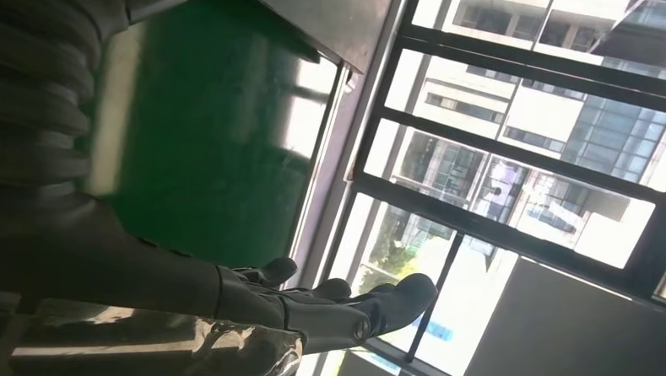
Please determine how far apart the spot at (604,139) and the spot at (413,205) are. In m, please. Round it. Format: JSON
Answer: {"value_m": 1.3}
Please determine how far apart the spot at (354,145) and the spot at (240,29) are. In m, please. Round it. Format: JSON
Answer: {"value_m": 2.3}
Please determine how far apart the spot at (616,206) and the spot at (231,8) are. In m, please. Round it. Format: JSON
Answer: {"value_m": 2.6}
Can you see whether the spot at (240,29) or the spot at (354,145) is farther from the camera? Format: JSON
Answer: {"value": "spot at (354,145)"}
what depth is the spot at (231,8) at
In m, please. Round it. Format: JSON
Answer: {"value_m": 0.4}
Quick one: depth of the spot at (411,110), in m? Round it. Format: JSON
Answer: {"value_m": 2.7}
